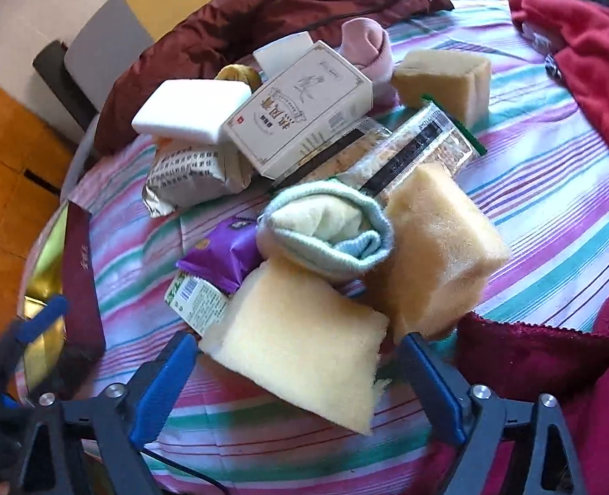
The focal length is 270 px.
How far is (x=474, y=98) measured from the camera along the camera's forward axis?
0.150 m

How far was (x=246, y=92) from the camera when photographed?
181 millimetres

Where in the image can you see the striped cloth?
(541, 178)

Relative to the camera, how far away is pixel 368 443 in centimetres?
12.1

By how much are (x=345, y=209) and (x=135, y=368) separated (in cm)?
23.3

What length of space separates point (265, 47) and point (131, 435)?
271 millimetres

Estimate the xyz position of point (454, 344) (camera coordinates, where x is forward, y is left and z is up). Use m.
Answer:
(0.126, -0.083, -0.052)

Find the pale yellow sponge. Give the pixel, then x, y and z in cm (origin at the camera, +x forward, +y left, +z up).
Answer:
(298, 345), at (10.9, 0.2, -4.1)

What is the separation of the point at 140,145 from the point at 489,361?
483mm

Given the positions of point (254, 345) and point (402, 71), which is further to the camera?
point (402, 71)

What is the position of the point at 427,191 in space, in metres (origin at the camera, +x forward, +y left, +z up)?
(0.100, -0.049, 0.023)

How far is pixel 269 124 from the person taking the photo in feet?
0.535

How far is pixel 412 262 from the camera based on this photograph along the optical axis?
10.6 centimetres

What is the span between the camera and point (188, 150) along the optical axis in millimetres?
187

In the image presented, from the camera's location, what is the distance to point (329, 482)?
11.7 cm

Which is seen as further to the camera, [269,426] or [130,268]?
[130,268]

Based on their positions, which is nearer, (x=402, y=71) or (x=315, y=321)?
(x=315, y=321)

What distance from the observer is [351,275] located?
0.374ft

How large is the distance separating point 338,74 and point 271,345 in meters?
0.162
